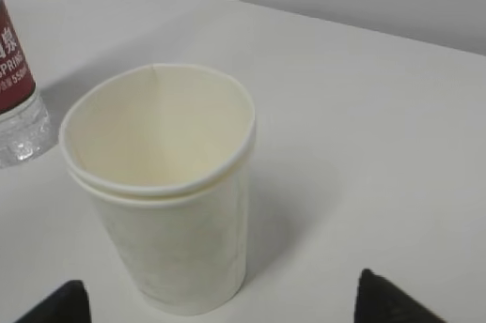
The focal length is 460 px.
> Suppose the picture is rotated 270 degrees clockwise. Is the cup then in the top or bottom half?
bottom
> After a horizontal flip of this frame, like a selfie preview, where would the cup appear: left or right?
right
